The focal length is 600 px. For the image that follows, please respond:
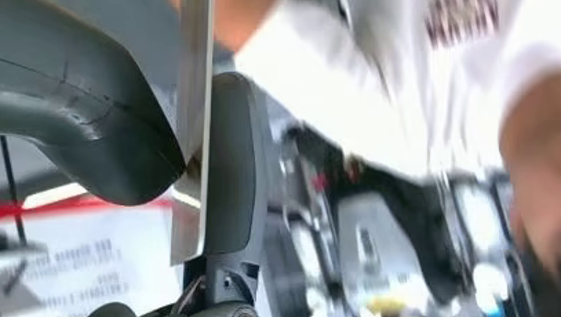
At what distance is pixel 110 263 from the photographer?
4.680 m

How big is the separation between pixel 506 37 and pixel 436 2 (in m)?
0.093

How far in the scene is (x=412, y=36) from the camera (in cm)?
79.1

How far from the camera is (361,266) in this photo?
1.682 m

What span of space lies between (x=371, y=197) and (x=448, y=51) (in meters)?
0.947

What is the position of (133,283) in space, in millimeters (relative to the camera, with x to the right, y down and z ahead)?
(-1191, 1010, 4635)

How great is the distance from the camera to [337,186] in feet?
5.936

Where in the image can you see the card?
(195, 68)

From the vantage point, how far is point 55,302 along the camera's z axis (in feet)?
15.049

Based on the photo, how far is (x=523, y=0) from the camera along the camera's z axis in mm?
752

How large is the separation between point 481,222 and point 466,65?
819 millimetres

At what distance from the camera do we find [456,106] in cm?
78.5

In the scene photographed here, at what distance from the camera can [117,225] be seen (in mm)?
4745

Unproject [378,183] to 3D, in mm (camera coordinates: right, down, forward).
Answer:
(263, 75, 1717)
